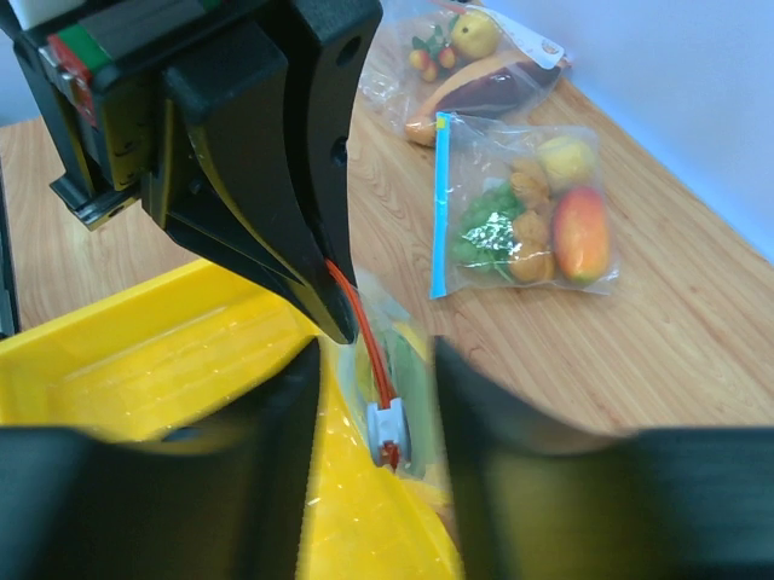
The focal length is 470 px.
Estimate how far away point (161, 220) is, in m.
0.150
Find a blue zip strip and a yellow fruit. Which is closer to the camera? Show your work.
Blue zip strip: pixel (442, 120), depth ≈ 52.4 cm
Yellow fruit: pixel (474, 33), depth ≈ 58.4 cm
Compare the depths: 52.4 < 58.4
Answer: blue zip strip
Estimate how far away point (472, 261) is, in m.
0.435
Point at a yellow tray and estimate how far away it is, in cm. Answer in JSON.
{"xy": [149, 359], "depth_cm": 41.5}
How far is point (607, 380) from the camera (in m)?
0.416
